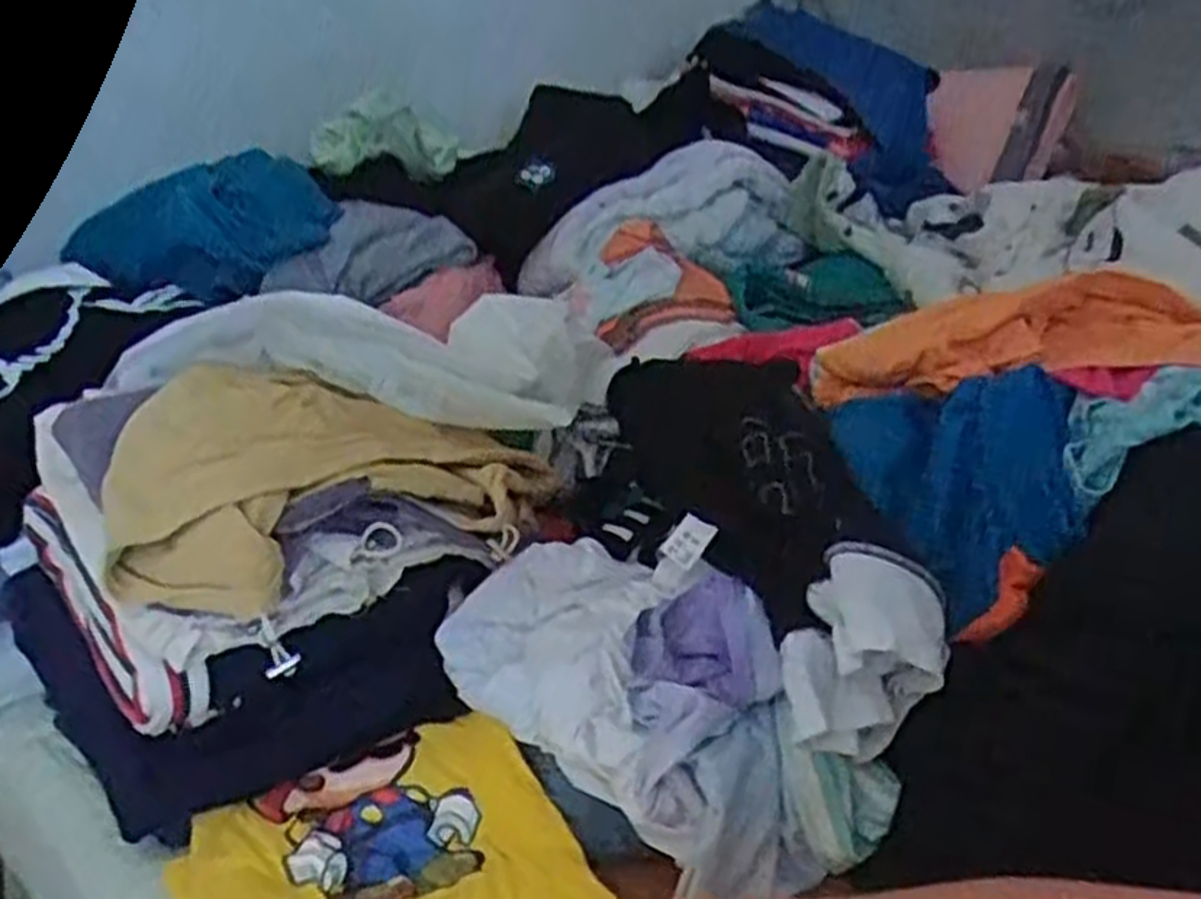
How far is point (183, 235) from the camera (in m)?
1.111
